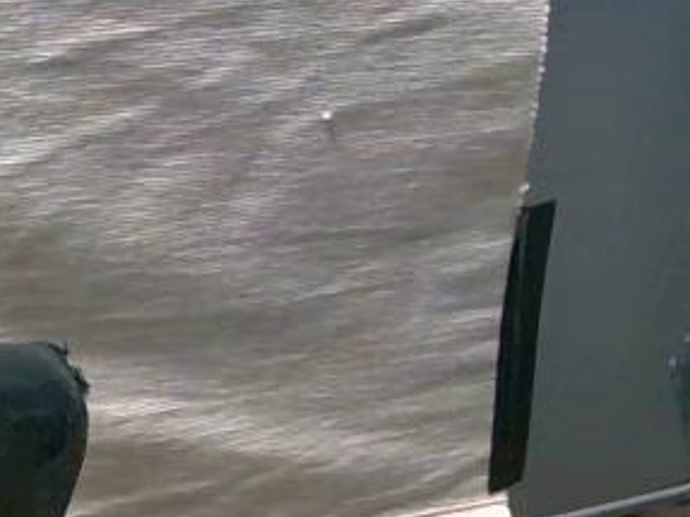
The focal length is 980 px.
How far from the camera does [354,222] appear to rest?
1.030 feet

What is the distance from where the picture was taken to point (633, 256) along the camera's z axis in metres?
0.360

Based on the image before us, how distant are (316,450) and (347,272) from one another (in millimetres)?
71

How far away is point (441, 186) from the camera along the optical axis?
0.316 m

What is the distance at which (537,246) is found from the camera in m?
0.341

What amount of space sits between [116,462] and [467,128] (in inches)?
6.42

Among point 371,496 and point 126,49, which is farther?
point 371,496

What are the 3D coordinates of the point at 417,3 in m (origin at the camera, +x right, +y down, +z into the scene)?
(0.021, -0.074, 0.287)

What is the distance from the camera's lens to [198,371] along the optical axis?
1.070 feet

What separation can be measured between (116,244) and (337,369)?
0.089 metres

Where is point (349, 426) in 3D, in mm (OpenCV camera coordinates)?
(1, 60, 350)

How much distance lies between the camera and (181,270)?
308mm

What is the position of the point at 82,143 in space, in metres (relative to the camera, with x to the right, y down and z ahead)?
(-0.076, -0.033, 0.283)

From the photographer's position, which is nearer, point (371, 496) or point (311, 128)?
point (311, 128)

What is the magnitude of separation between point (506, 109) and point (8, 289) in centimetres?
16.4

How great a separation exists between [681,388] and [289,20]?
0.201 meters

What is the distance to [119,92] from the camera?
0.278m

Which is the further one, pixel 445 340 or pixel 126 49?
pixel 445 340

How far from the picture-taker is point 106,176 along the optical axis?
0.947 feet

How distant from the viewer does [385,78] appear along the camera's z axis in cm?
29.5

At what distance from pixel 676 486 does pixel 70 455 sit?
1.211 feet
